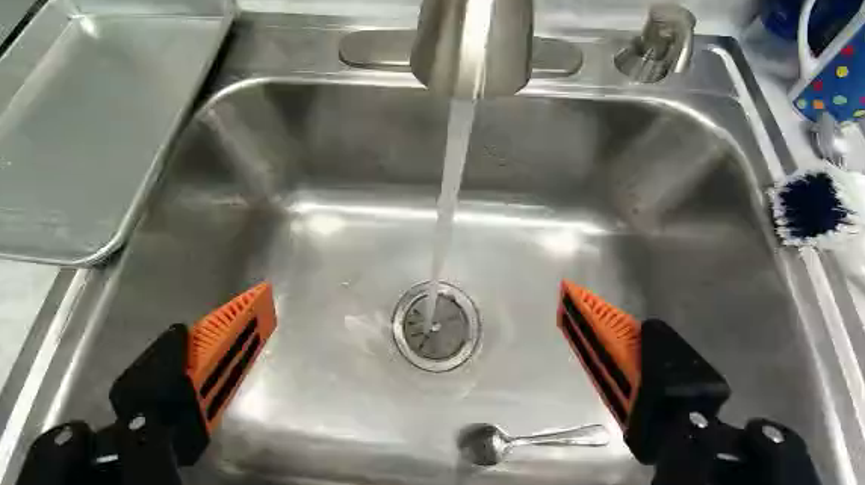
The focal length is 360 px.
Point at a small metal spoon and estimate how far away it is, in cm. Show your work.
Location: (484, 443)
Endpoints: (458, 444), (605, 444)
Size in pixels = 605 - 458 = 147 px
True size: about 17.0 cm
Depth = focal length * true size / size in pixels = 360 * 17.0 / 147 = 41.6 cm
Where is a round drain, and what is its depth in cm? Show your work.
Location: (437, 351)
Endpoints: (393, 327), (480, 327)
Size in pixels = 480 - 393 = 87 px
True size: about 11.4 cm
Depth = focal length * true size / size in pixels = 360 * 11.4 / 87 = 47.2 cm
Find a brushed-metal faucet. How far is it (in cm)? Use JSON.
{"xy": [475, 33], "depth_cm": 14.0}
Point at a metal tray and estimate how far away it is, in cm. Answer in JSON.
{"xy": [41, 171], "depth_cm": 33.3}
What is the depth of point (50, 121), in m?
0.36
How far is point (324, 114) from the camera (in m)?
0.42
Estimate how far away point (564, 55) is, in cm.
39.0
